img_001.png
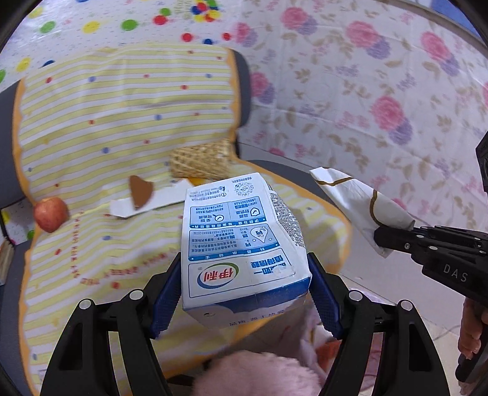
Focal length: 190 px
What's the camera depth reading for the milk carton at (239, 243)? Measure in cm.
10.6
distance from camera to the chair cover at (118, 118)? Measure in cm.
31.2
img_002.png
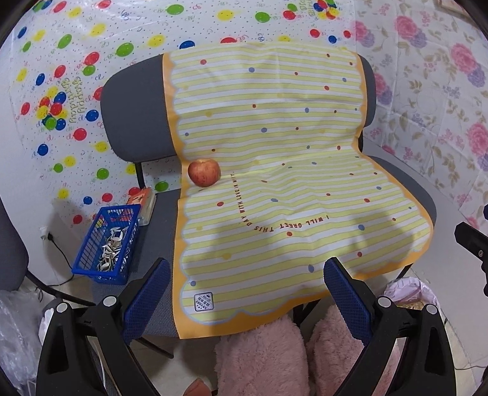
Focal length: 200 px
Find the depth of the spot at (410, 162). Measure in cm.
57.5
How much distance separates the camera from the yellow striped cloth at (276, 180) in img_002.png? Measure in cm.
48.1
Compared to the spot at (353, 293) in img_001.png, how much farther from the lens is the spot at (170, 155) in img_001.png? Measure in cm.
37.4
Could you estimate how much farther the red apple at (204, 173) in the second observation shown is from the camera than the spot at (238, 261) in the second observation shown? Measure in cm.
15.4
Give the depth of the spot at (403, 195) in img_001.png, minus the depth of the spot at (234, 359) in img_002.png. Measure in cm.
24.7
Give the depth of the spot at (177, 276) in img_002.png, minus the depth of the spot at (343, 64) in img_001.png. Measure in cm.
-15.8
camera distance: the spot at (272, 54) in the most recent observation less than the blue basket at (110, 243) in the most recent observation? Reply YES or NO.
NO
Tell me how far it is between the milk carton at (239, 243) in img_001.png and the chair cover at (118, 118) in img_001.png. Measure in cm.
38.0
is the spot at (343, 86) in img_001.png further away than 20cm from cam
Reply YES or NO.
YES
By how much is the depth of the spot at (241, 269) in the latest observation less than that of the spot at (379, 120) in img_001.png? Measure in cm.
16.3
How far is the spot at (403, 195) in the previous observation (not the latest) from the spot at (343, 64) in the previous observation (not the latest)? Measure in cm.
46.4
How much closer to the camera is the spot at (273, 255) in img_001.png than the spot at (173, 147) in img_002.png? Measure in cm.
37.3
